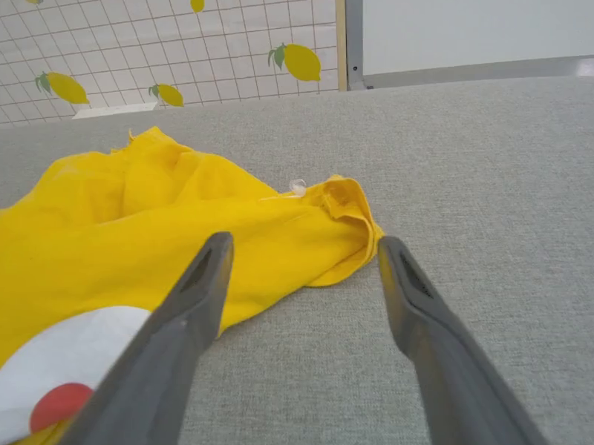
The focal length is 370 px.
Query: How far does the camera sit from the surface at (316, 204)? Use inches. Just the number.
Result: 8.0
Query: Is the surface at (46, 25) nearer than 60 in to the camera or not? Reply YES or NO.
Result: YES
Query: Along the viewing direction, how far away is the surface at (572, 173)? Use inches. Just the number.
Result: 9.9
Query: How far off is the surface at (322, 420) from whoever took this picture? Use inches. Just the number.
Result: 6.1
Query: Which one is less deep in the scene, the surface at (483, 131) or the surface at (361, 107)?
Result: surface at (483, 131)
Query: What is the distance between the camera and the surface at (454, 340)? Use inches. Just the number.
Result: 2.9
